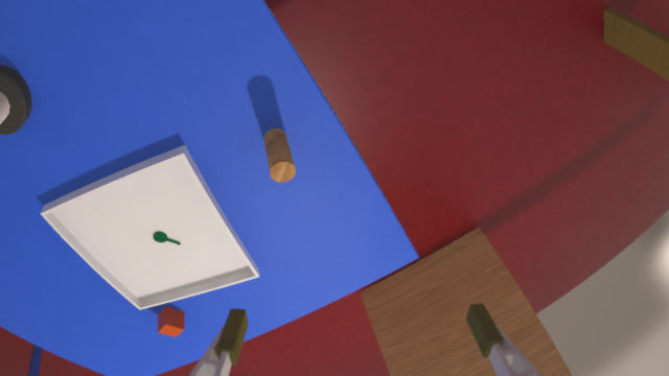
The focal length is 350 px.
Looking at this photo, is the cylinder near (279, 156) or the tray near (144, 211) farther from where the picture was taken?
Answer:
The tray.
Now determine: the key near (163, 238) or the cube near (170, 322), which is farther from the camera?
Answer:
The cube.
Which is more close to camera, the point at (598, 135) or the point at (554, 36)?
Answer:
The point at (554, 36).
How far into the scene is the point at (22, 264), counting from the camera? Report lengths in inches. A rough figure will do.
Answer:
18 in.
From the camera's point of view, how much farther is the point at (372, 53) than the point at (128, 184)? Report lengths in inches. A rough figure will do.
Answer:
27 in.
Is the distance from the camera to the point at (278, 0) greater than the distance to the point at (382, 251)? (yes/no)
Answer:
Yes.
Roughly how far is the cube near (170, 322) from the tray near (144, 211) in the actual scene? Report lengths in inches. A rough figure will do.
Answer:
11 in.
